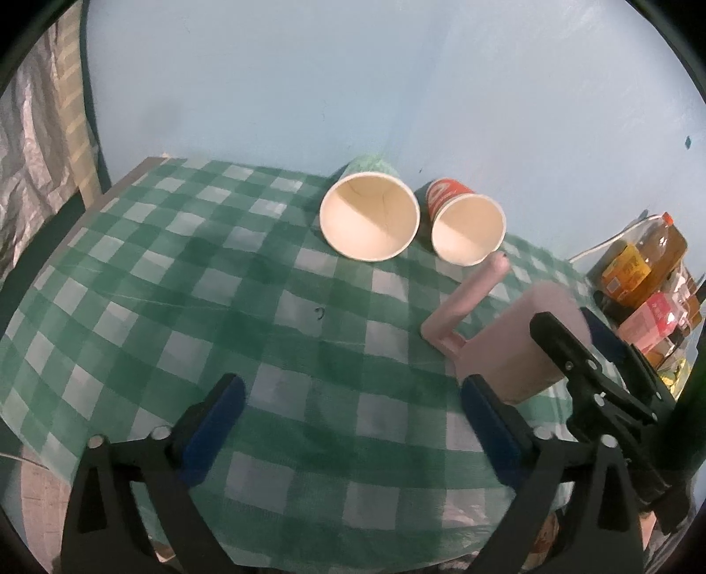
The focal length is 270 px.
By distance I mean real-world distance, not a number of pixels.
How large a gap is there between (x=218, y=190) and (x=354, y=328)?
8.73 inches

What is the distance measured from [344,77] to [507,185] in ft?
0.895

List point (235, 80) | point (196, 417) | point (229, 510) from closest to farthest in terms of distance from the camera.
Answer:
point (196, 417) → point (229, 510) → point (235, 80)

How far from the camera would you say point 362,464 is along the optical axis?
142 mm

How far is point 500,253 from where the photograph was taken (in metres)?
0.150

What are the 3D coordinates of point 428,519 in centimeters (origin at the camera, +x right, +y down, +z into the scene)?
(5.0, 14.1, 12.5)

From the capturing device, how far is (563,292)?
0.477 ft

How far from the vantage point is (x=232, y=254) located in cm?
21.4

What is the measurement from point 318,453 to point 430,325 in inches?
4.97

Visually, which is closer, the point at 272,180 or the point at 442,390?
the point at 442,390

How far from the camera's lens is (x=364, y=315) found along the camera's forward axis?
0.702 ft

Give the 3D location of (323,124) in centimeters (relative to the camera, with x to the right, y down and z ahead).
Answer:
(-3.4, -21.5, 28.7)

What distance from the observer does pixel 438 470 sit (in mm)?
149

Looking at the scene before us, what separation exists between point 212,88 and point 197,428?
1.224ft

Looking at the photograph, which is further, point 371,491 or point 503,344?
point 503,344

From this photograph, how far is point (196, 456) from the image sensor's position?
0.060 m

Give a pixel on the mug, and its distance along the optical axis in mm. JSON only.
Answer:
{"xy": [516, 340], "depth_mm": 146}

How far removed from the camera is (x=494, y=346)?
0.540ft
